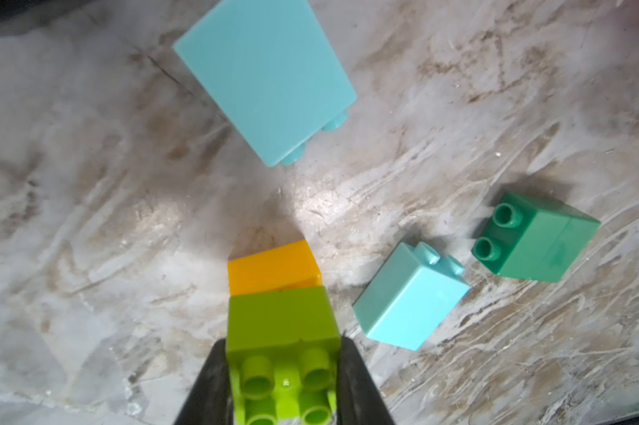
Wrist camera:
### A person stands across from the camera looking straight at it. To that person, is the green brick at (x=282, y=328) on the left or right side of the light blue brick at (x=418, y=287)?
Right

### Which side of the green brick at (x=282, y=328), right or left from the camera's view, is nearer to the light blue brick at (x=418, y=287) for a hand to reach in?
Right

